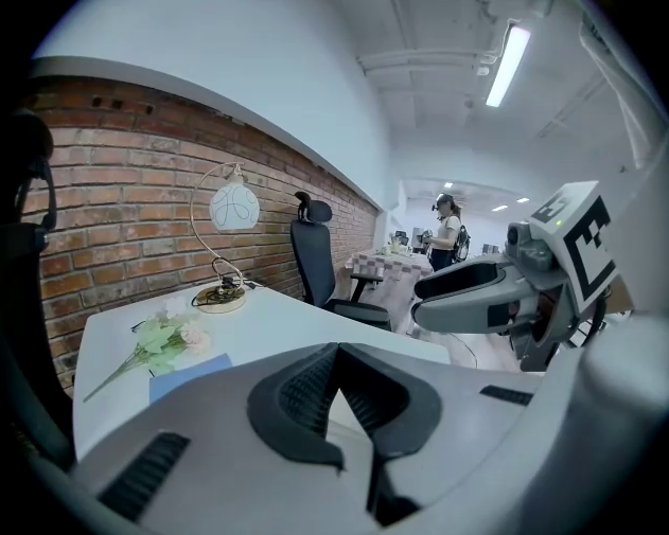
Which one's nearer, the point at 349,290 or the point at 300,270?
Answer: point at 300,270
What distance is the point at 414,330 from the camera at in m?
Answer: 1.62
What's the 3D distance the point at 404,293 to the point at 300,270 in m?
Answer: 2.40
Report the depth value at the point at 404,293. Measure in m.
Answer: 2.66
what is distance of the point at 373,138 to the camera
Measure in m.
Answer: 1.57
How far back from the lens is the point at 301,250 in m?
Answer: 0.74
